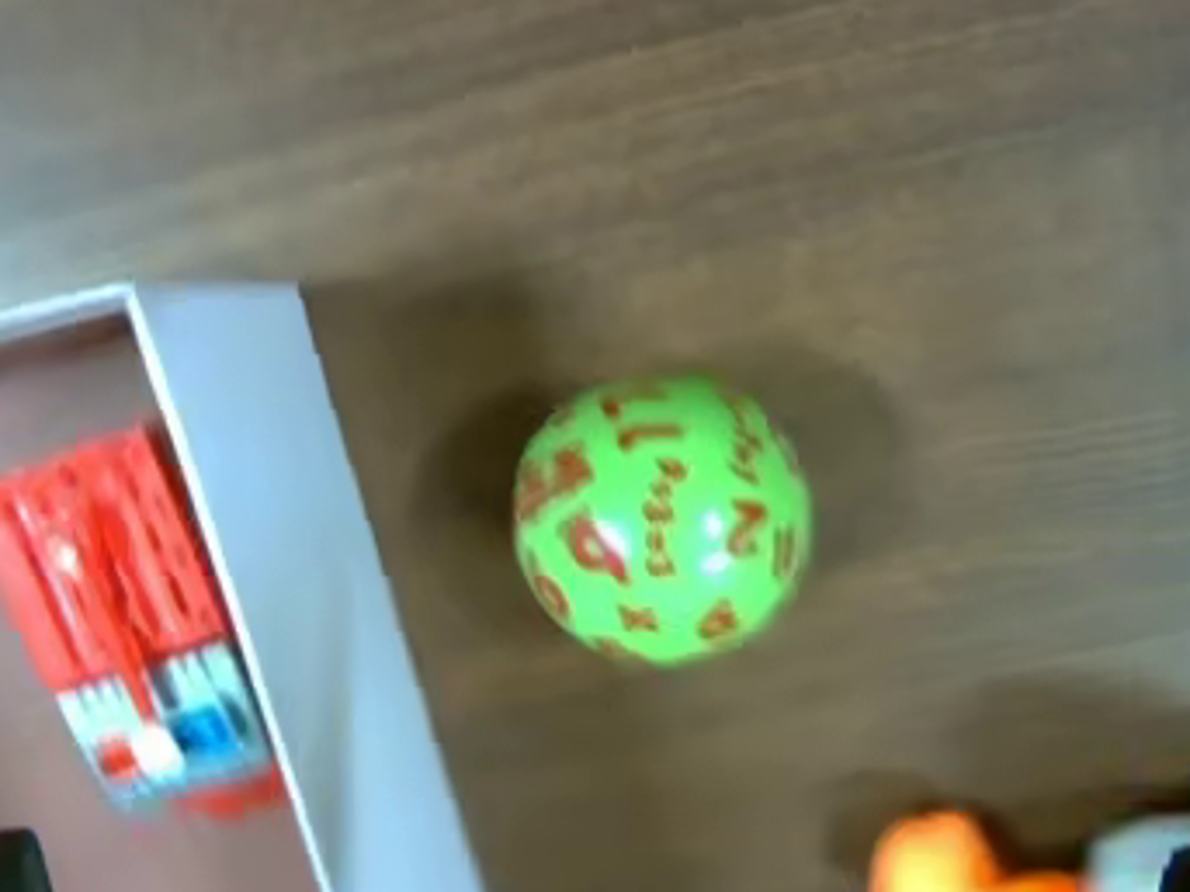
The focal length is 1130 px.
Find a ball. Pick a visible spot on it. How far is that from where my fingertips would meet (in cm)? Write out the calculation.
Where the fingertips would meet: at (618, 888), depth ~ 9.5 cm
Ball: at (657, 477), depth ~ 22.8 cm
Ahead = object depth - fingertip depth = 22.8 - 9.5 = 13.3 cm
Right of the fingertips ~ 0.8 cm
Down from the fingertips ~ -3.4 cm
Total distance = sqrt(ahead**2 + right**2 + down**2) = sqrt(13.3**2 + 0.8**2 + (-3.4)**2) = 13.8 cm
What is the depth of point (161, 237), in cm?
28.5
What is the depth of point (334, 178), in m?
0.281
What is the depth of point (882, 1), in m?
0.269
